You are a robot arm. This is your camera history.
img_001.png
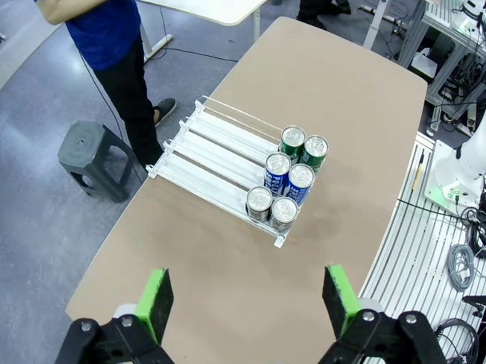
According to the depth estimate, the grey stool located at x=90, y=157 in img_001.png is 1.285 meters from the camera.
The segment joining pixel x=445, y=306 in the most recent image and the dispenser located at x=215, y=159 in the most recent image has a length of 0.830 meters.
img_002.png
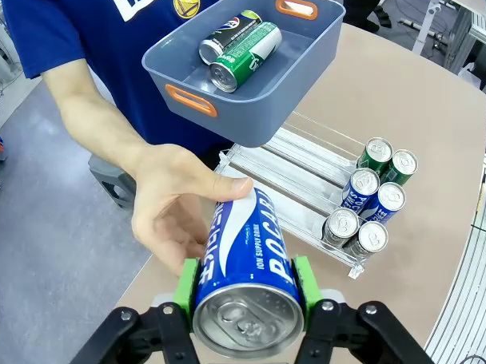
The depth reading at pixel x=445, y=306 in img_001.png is 0.679 meters.
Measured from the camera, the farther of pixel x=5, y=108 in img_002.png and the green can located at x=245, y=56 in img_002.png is pixel x=5, y=108 in img_002.png.
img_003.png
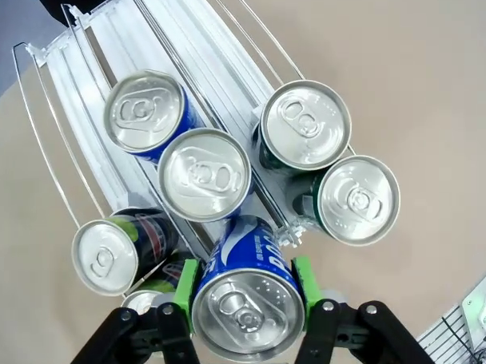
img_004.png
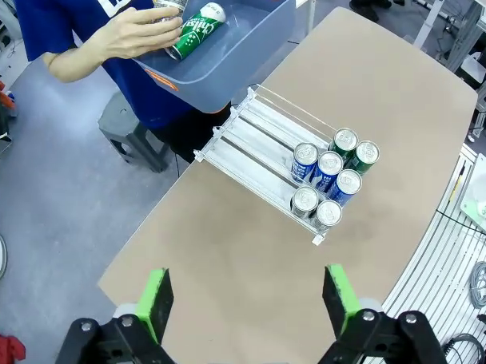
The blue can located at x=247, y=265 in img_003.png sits 0.115 meters from the camera.
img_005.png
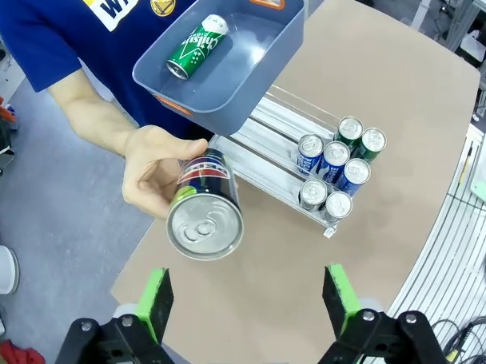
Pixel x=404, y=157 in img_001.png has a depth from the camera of 0.723 meters.
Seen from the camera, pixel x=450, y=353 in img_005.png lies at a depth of 0.574 meters.
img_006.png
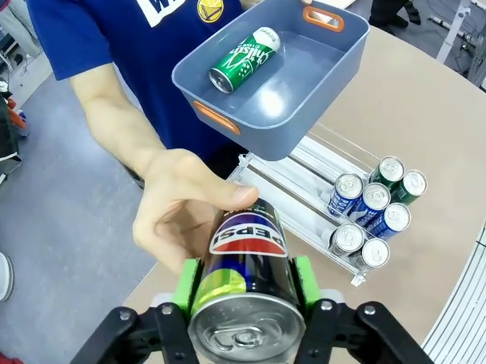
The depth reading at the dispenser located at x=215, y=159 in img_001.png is 0.728 meters.
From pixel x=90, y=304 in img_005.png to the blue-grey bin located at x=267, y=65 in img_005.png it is 1.782 meters.
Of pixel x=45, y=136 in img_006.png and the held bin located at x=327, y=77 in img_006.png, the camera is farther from pixel x=45, y=136 in img_006.png.
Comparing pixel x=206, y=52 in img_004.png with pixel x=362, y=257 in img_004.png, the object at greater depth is pixel x=362, y=257 in img_004.png.
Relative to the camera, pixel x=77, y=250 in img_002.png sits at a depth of 1.527 meters.
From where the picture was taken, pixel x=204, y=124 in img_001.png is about 0.766 meters away.
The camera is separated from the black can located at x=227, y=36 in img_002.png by 0.401 meters.
